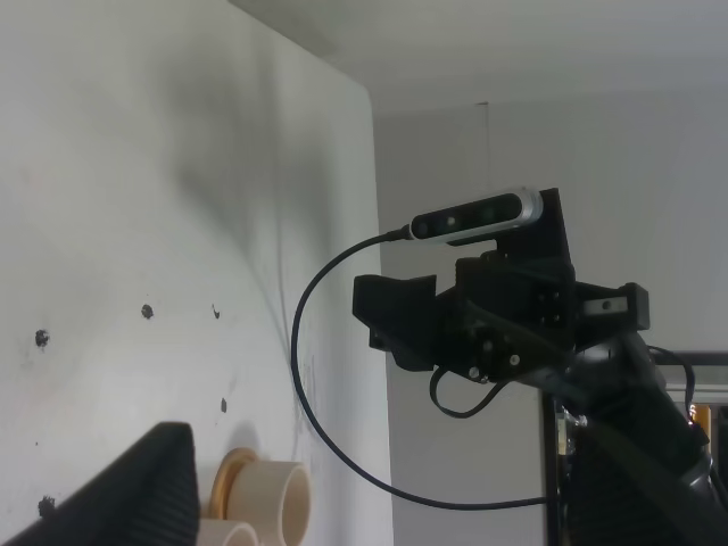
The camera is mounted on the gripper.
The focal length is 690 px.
how much farther the point at (x=660, y=297) is than the point at (x=33, y=218) (millimetres): 615
the point at (x=449, y=436) camera distance (millimetres): 863
the point at (x=498, y=427) z distance from camera (millimetres): 847
depth of the point at (x=704, y=200) (millimetres): 808
